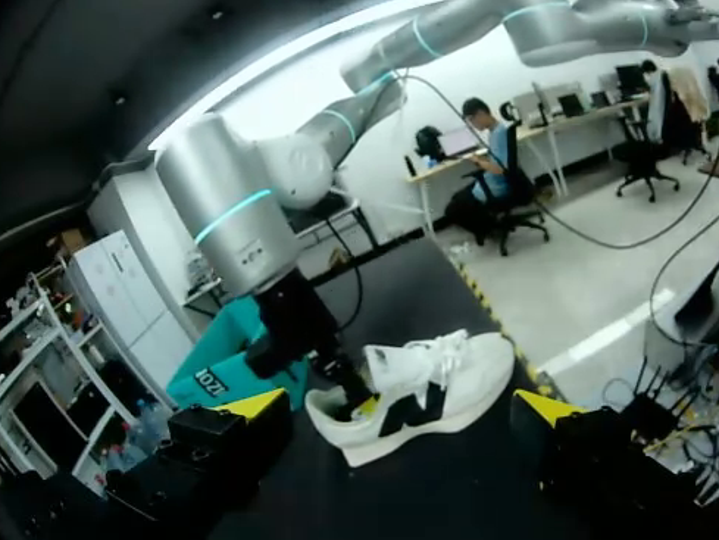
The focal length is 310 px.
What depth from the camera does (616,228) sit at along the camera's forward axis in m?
1.708

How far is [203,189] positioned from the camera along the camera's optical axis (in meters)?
0.261

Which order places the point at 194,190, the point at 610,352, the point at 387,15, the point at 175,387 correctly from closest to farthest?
1. the point at 194,190
2. the point at 175,387
3. the point at 610,352
4. the point at 387,15

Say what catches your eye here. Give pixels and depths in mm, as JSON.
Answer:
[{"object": "shoe", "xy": [438, 378], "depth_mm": 358}]

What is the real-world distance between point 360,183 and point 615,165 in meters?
3.154

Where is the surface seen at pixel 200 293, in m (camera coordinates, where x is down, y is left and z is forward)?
(0.262, 1.878, 3.310)

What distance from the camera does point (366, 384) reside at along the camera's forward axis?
360 mm

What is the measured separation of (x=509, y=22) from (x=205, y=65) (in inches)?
134.10

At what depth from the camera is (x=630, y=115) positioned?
2.283m

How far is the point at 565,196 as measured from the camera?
261.5 cm

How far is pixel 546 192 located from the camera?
115.36 inches

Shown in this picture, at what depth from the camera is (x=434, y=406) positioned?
35.0 cm

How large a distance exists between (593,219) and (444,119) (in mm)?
1853

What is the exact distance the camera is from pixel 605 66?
2426 mm

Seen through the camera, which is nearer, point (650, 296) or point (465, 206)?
point (650, 296)

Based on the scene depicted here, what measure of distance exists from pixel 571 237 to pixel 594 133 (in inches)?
88.96

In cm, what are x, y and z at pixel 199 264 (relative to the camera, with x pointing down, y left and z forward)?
(-8.0, 200.4, 350.4)
